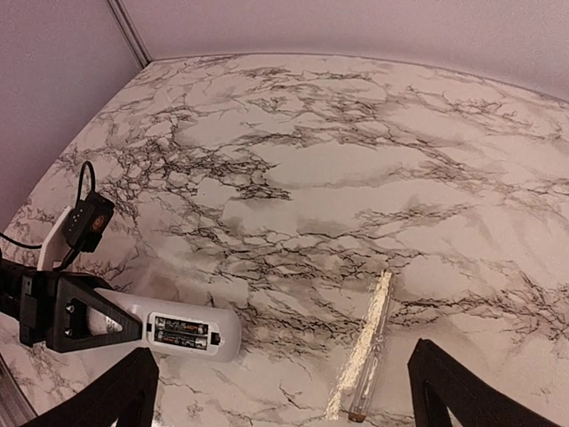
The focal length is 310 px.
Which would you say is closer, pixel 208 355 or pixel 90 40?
pixel 208 355

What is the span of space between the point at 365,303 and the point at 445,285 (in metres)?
0.08

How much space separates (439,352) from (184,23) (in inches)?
29.95

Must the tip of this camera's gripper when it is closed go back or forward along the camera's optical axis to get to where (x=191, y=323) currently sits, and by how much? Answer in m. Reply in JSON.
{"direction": "forward", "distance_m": 0.129}

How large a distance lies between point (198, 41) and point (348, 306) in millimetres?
664

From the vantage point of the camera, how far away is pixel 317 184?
0.34 meters

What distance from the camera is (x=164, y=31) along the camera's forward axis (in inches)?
25.38

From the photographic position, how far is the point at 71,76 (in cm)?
58.1

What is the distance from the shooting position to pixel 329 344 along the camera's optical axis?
240 millimetres

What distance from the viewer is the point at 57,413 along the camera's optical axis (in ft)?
0.16

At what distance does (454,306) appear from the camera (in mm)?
229

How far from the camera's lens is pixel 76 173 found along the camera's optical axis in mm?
483

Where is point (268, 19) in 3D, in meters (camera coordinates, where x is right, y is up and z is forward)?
(-0.019, 0.379, 0.524)

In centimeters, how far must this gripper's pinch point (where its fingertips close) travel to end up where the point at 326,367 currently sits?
16.0

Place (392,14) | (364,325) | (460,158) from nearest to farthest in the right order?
(364,325) < (460,158) < (392,14)

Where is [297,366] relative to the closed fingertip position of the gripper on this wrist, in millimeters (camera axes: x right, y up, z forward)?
(14, -78, 141)

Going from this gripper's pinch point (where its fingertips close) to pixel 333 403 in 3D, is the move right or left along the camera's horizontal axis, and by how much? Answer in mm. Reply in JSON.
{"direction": "right", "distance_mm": 42}

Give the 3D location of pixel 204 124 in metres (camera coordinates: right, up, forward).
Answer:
(-0.114, 0.137, 0.459)

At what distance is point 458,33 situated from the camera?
0.38 meters

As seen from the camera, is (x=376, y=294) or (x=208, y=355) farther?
(x=376, y=294)

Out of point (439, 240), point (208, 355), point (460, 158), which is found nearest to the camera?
point (208, 355)

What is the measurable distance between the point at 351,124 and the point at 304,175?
10.3 cm

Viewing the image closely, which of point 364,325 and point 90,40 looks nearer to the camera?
point 364,325

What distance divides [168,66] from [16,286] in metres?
0.61

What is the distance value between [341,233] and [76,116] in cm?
70.5

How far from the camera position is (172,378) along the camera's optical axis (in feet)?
0.81

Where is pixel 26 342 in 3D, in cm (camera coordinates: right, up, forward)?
(-20.5, -10.6, 17.5)
